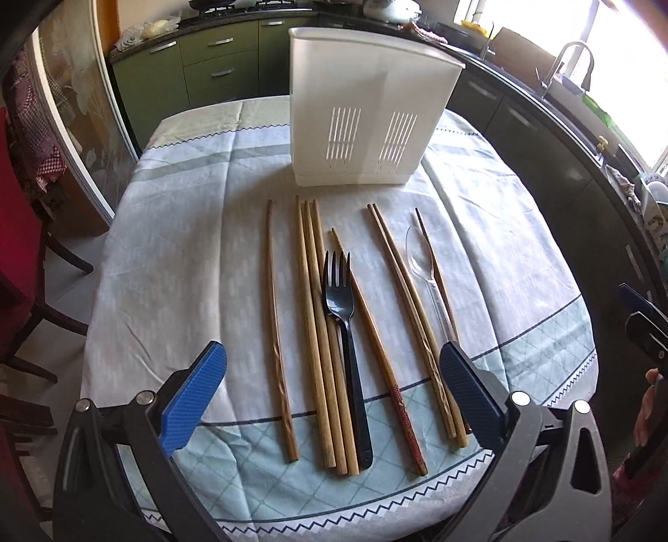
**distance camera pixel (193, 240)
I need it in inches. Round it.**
8in

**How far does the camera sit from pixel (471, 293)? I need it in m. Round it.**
0.22m

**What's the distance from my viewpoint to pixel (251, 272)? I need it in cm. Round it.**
21cm

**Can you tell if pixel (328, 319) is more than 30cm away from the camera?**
no

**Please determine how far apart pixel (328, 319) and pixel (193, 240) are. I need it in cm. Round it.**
14cm

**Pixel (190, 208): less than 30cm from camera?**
yes

